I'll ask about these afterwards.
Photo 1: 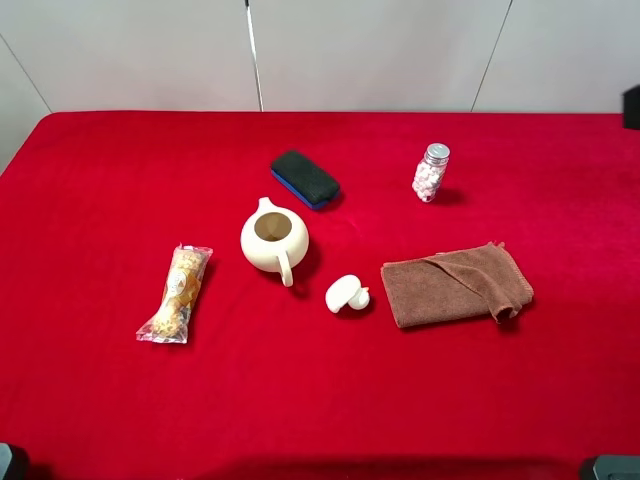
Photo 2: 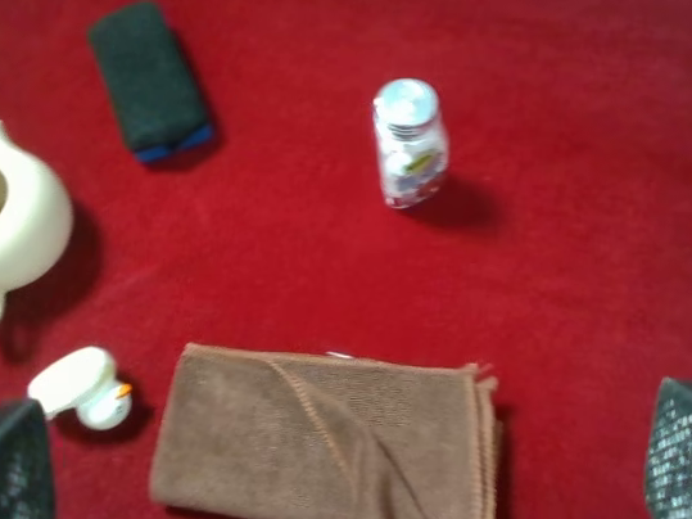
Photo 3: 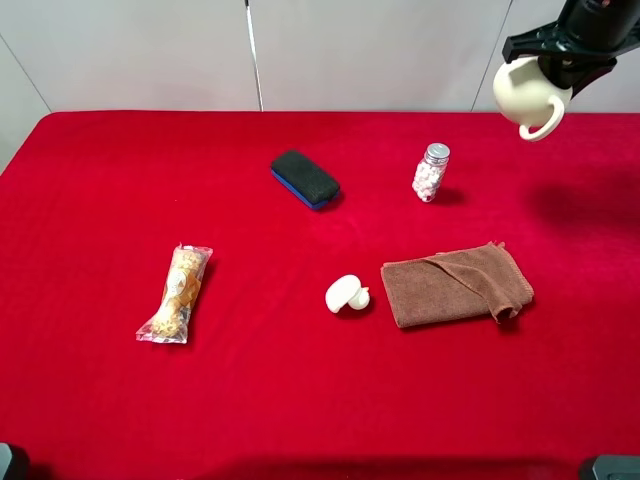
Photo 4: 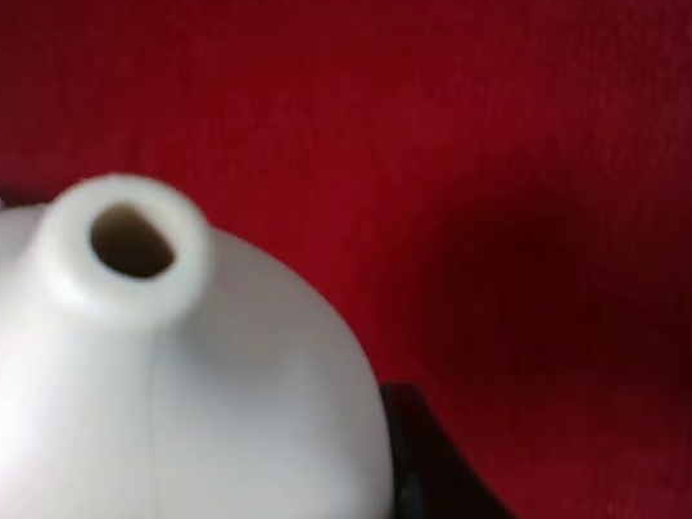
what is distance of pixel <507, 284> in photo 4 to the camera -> 29.6 cm, roughly.
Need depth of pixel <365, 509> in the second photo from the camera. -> About 37.0 cm.
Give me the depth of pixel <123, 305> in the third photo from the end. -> Looks like 46.9 cm.
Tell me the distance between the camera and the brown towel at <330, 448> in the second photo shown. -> 40.2 cm.
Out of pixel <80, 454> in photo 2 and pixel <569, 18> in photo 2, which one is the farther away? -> Pixel <569, 18> in photo 2 is further away.
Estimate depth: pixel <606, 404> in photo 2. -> I'd say 42.5 cm.
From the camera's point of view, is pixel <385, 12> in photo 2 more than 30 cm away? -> yes
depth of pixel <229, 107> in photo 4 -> That's 26.9 cm.
